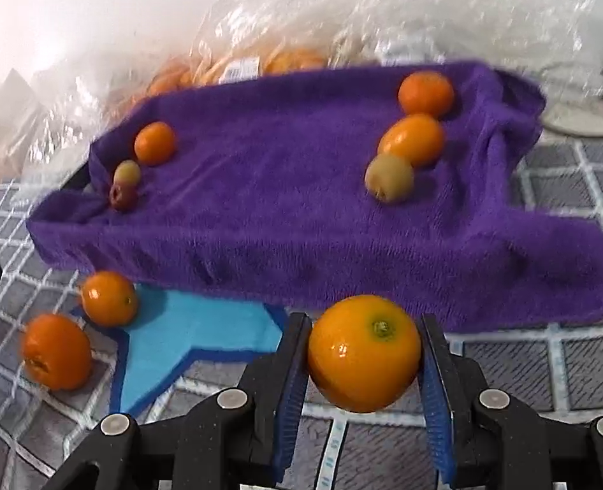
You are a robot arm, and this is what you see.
Give me the range from the camera to pixel 144,287. (in m) That's 0.226 meters.
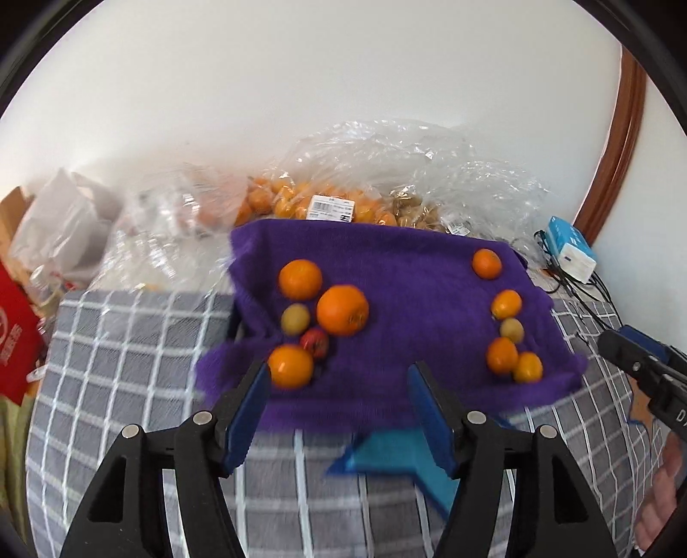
Give me the range from the camera to pixel 315,323. (in m) That's 0.226 meters.
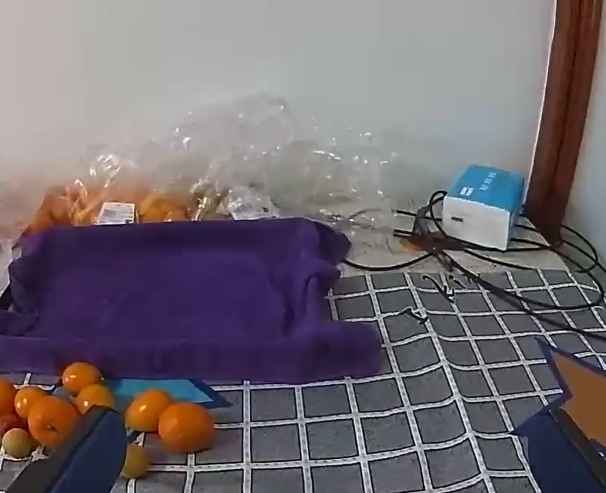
Give me the range from the camera to pixel 261,125. (in m) That's 0.627 meters.
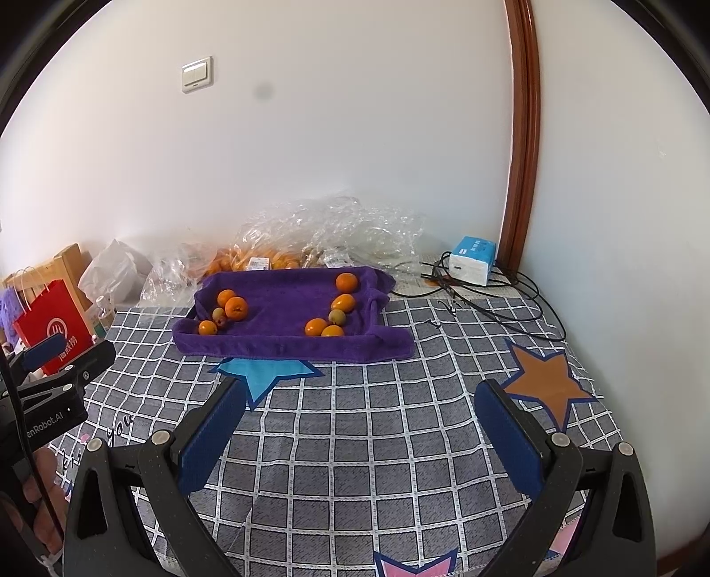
Give me the range from the camera to pixel 483,320. (in m) That's 0.452 meters.
